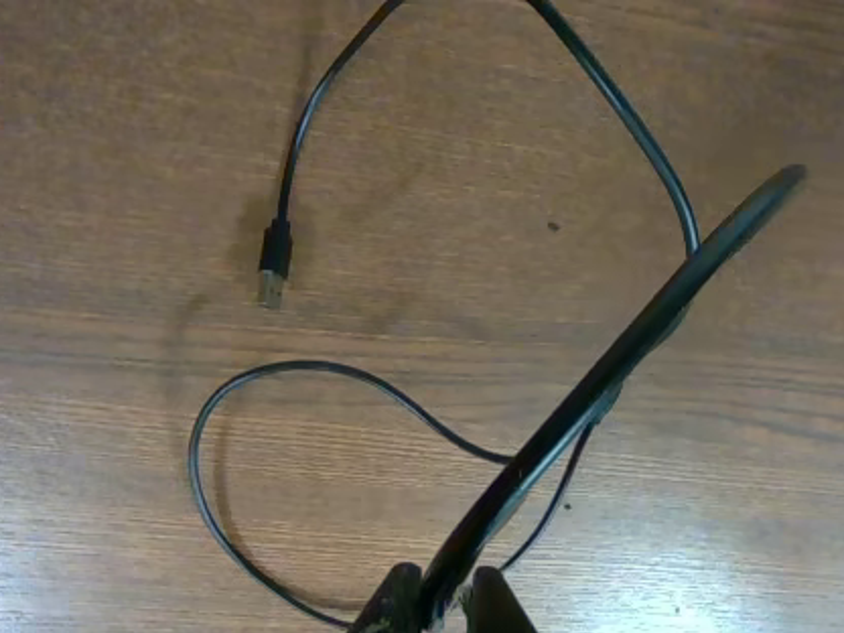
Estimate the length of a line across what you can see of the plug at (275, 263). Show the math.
Actual span ≈ 3.4 cm
Opposite edges: (275, 220), (275, 307)
Apparent span = 307 - 220 = 87 px
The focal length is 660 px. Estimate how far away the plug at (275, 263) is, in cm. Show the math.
Depth = focal length · actual span / apparent span = 660 · 3.4 / 87 = 25.8 cm
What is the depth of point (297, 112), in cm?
25.3
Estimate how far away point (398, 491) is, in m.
0.287
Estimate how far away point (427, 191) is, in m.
0.265
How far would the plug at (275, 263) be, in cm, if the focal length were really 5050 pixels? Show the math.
Depth = focal length · actual span / apparent span = 5050 · 3.4 / 87 = 197.4 cm
